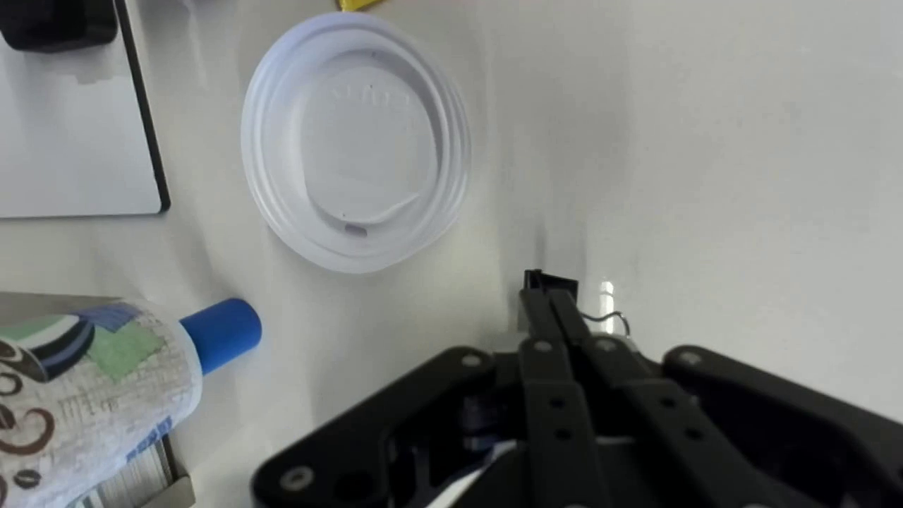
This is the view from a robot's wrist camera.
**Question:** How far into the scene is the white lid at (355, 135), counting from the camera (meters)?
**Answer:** 0.208 meters

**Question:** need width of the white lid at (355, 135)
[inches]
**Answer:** 3.8 inches

